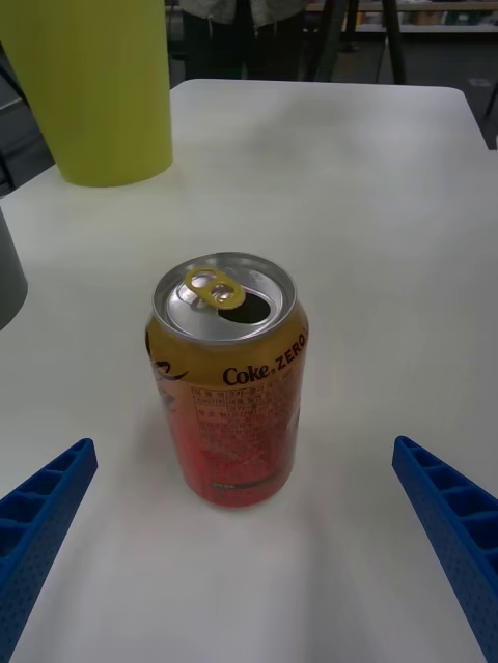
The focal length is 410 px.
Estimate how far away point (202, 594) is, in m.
0.189
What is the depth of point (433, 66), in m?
3.661
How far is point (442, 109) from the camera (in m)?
0.738
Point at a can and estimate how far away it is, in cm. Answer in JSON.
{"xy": [227, 355], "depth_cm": 14.0}
